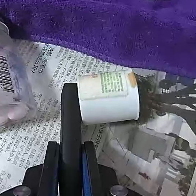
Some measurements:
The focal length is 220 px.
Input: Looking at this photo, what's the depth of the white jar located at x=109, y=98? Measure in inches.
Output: It's roughly 4.7 in from the lens.
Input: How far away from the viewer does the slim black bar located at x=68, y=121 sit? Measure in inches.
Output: The camera is 4.6 in from the slim black bar located at x=68, y=121.
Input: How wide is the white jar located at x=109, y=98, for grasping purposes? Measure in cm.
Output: The white jar located at x=109, y=98: about 3.3 cm.
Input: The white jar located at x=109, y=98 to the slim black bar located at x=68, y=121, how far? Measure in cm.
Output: Looks like 2.5 cm.
